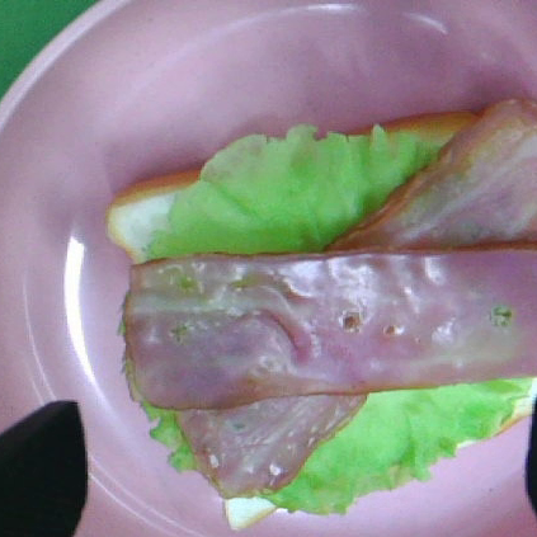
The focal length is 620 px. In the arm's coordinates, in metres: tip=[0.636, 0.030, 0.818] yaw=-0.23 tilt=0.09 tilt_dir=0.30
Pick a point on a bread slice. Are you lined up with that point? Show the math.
Bread slice: at (137, 212)
Going straight down, the gripper lands at: (288, 337)
Error right in the picture ≈ -0.039 m
Error up in the picture ≈ 0.031 m
Picture right, in the arm's axes = (cos(yaw), sin(yaw)) = (cos(-0.23), sin(-0.23)) = (0.974, -0.228)
Picture up, in the arm's axes = (-sin(yaw), cos(yaw)) = (0.228, 0.974)
Move = error right × picture right + error up × picture up = -0.039 × (0.974, -0.228) + 0.031 × (0.228, 0.974) = (-0.031, 0.039) m
New position = tip + move = (0.636, 0.030) + (-0.031, 0.039) = (0.605, 0.069) m
Length of the move = √((-0.031)² + 0.039²) = 0.050 m
Lined up (within 0.02 m)? 0.050 ≥ 0.02, so no
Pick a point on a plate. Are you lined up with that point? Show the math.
Plate: at (146, 85)
Going straight down, the gripper lands at: (288, 337)
Error right in the picture ≈ -0.036 m
Error up in the picture ≈ 0.063 m
Picture right, in the arm's axes = (cos(yaw), sin(yaw)) = (cos(-0.23), sin(-0.23)) = (0.974, -0.228)
Picture up, in the arm's axes = (-sin(yaw), cos(yaw)) = (0.228, 0.974)
Move = error right × picture right + error up × picture up = -0.036 × (0.974, -0.228) + 0.063 × (0.228, 0.974) = (-0.021, 0.070) m
New position = tip + move = (0.636, 0.030) + (-0.021, 0.070) = (0.615, 0.100) m
Length of the move = √((-0.021)² + 0.070²) = 0.073 m
Lined up (within 0.02 m)? 0.073 ≥ 0.02, so no
